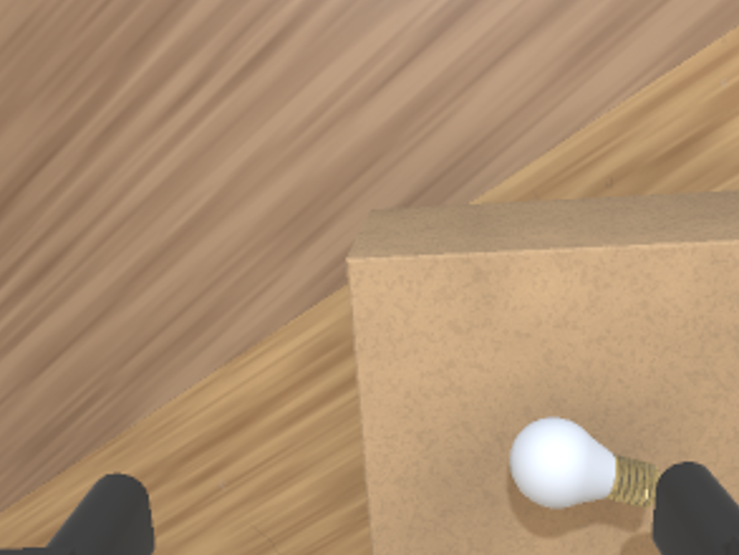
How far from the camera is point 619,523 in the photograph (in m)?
0.19

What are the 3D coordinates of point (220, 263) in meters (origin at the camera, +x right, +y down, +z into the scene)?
(-0.056, -0.005, 0.261)

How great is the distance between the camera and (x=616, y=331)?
17.4 centimetres

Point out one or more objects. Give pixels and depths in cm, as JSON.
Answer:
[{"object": "box", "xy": [616, 351], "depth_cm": 17.5}, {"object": "bulb", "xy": [576, 467], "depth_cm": 16.2}]

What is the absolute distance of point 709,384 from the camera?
175 millimetres

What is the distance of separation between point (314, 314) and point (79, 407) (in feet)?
0.35

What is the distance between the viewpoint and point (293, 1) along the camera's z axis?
0.23 m

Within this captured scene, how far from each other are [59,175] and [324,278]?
10.4cm

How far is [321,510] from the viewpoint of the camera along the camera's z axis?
285mm

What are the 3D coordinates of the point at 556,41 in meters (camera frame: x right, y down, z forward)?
(0.063, -0.079, 0.230)

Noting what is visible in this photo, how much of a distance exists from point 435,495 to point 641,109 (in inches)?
5.78

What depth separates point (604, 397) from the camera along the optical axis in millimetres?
179

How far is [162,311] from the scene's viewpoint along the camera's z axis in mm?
269

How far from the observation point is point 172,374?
27.5 centimetres
